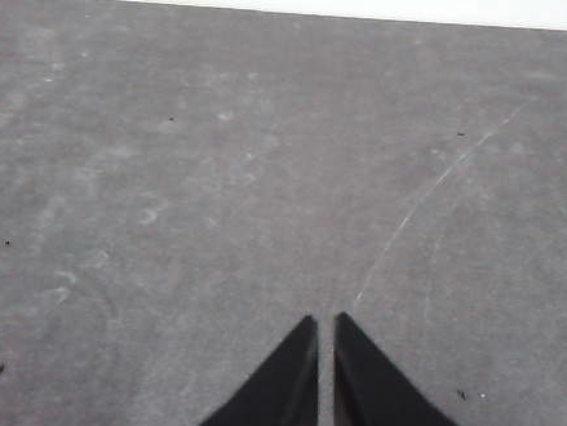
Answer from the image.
The distance from the camera to point (435, 181) is 0.396 meters.
Looking through the camera, point (189, 418) is about 0.240 meters away.
Point (394, 85) has a depth from the camera of 0.529 meters.
